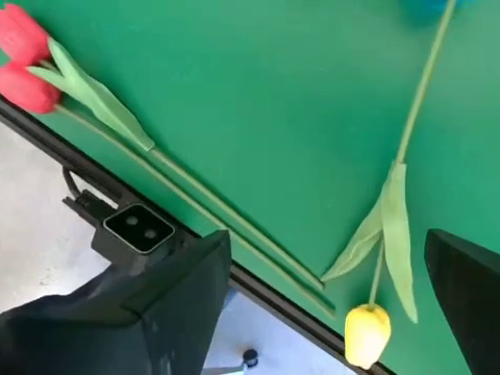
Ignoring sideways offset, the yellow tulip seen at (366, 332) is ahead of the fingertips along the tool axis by 4.3 inches.
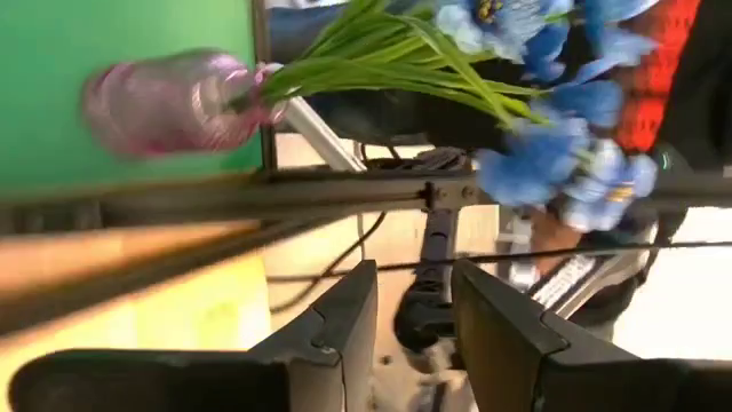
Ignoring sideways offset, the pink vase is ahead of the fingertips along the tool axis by 4.7 inches.
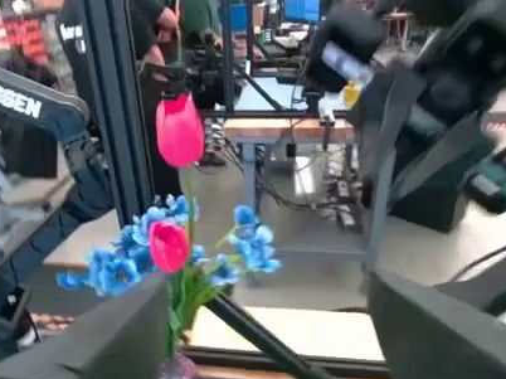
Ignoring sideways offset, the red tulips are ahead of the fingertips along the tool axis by 7.9 inches.
